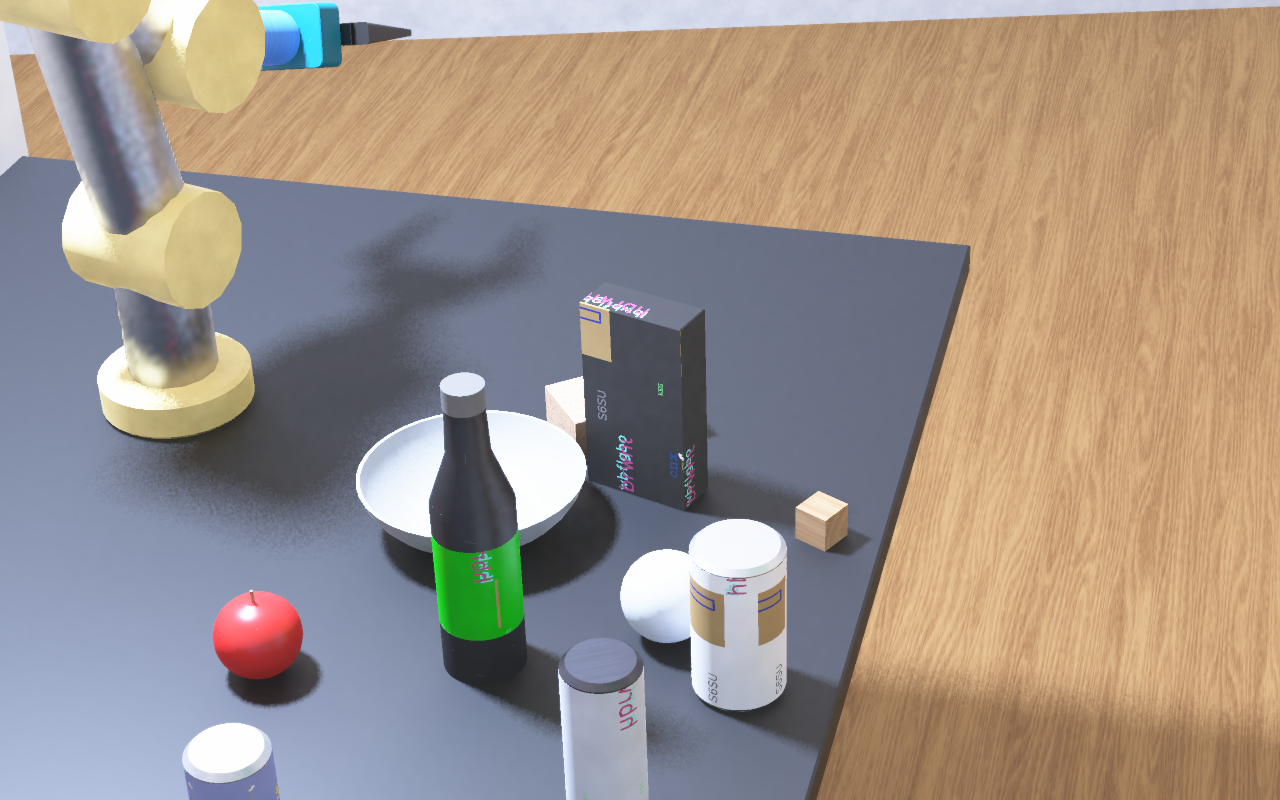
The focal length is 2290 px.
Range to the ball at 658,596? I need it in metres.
1.61 m.
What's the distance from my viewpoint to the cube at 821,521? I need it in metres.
1.73 m.
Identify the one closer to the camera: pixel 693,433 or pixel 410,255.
Pixel 693,433.
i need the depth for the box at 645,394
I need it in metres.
1.75 m.
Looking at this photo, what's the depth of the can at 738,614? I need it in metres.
1.53 m.
